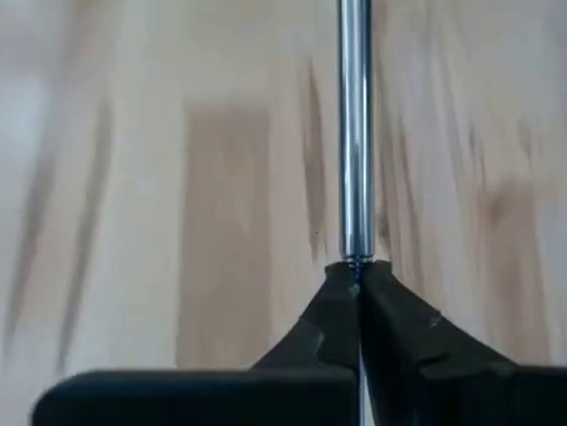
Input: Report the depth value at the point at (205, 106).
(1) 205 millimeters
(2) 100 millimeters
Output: (1) 205 millimeters
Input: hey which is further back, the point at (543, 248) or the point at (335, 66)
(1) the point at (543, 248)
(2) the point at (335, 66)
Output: (2) the point at (335, 66)
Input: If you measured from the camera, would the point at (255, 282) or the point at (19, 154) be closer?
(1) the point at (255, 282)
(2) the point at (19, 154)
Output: (1) the point at (255, 282)
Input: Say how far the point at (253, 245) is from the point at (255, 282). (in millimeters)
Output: 16 millimeters
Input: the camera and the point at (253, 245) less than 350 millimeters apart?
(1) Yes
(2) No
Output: (1) Yes
